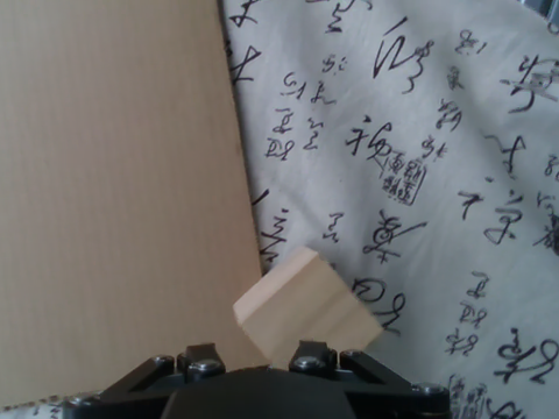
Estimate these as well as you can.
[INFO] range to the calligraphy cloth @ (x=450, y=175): 35.5cm
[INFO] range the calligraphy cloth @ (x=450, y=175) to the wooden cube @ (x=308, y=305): 13.8cm
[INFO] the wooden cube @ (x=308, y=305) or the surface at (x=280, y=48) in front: The wooden cube @ (x=308, y=305)
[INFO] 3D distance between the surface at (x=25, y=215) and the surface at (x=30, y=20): 12.9cm
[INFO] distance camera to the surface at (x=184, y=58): 34.9cm
